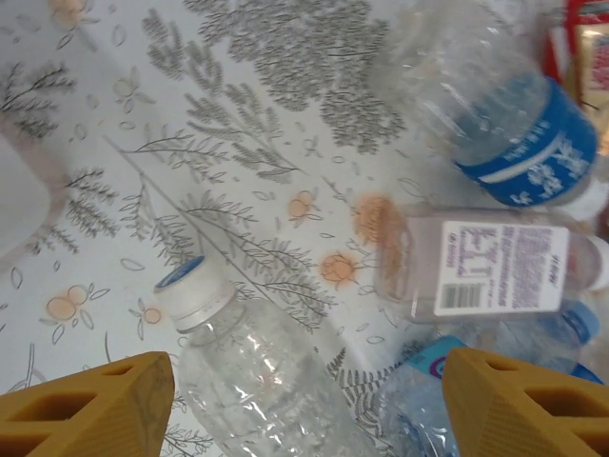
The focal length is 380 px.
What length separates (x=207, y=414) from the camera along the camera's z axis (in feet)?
0.56

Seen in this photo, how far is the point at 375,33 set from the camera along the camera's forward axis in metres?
0.22

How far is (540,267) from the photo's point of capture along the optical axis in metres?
0.22

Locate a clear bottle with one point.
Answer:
(249, 366)

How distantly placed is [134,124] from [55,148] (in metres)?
0.04

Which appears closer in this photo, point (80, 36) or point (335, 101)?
point (80, 36)

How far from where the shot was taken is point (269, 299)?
0.22 meters

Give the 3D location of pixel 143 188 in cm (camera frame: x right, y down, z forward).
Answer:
(-8.0, -2.1, 19.0)

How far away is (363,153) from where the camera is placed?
0.736 ft

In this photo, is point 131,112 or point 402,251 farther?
point 402,251

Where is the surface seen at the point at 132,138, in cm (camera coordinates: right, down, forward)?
(-8.4, -4.5, 18.6)

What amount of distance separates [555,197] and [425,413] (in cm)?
13.7

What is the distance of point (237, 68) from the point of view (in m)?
0.20

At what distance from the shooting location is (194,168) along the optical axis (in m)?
0.20

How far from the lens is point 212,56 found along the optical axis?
0.19 m

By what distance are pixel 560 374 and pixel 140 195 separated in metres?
0.18

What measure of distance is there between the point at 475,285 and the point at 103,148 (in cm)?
20.9
